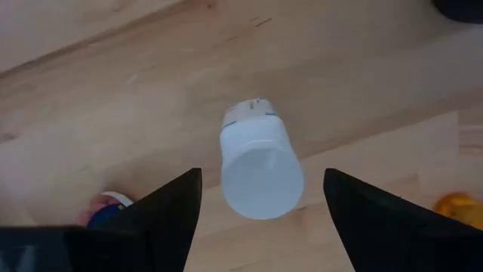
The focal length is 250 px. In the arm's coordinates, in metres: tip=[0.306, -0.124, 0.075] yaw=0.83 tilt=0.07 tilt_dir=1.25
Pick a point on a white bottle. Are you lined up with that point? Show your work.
White bottle: at (262, 174)
Going straight down, the gripper lands at: (265, 179)
Offset right in the image ≈ -0.002 m
Offset up in the image ≈ 0.002 m
Image right, in the arm's axes = (cos(yaw), sin(yaw)) = (cos(0.83), sin(0.83)) = (0.675, 0.738)
Image up, in the arm's axes = (-sin(yaw), cos(yaw)) = (-0.738, 0.675)
Move = offset right × image right + offset up × image up = -0.002 × (0.675, 0.738) + 0.002 × (-0.738, 0.675) = (-0.003, 0.000) m
Target = tip + move = (0.306, -0.124) + (-0.003, 0.000) = (0.303, -0.124) m
Distance to move = √((-0.003)² + 0.000²) = 0.003 m
Lined up (within 0.02 m)? 0.003 < 0.02, so yes
